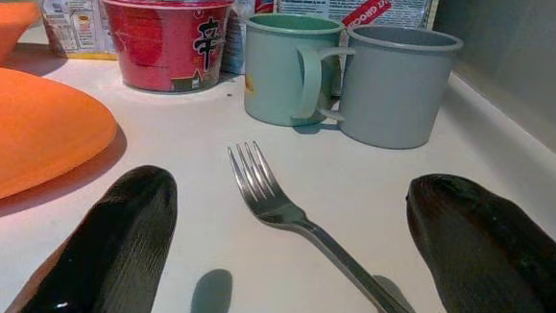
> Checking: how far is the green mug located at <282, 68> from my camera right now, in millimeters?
313 mm.
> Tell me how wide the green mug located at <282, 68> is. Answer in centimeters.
8.2 cm.
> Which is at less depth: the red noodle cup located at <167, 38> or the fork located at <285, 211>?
The fork.
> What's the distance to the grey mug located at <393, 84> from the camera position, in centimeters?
28.7 cm.
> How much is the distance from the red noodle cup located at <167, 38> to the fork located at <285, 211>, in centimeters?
22.3 cm.
